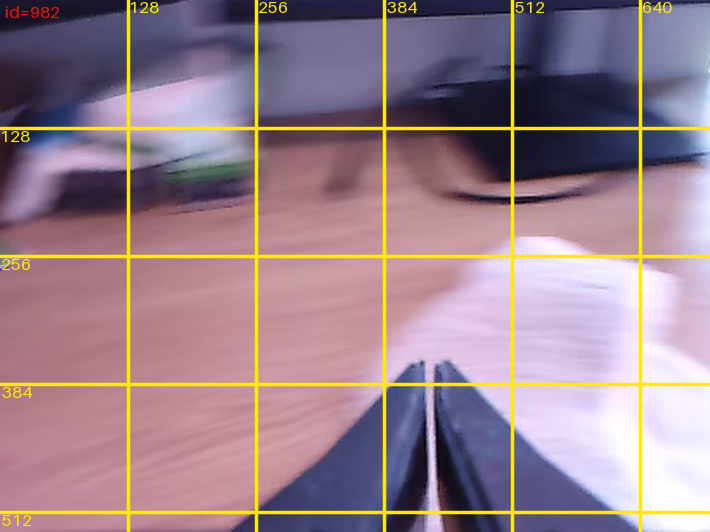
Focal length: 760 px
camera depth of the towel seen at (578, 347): 14.3 inches
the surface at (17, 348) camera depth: 14.0 inches
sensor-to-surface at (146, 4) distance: 16.8 inches
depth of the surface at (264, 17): 18.2 inches
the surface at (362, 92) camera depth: 24.5 inches
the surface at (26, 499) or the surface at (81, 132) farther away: The surface at (81, 132)
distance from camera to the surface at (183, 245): 17.1 inches
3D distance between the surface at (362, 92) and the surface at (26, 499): 16.6 inches
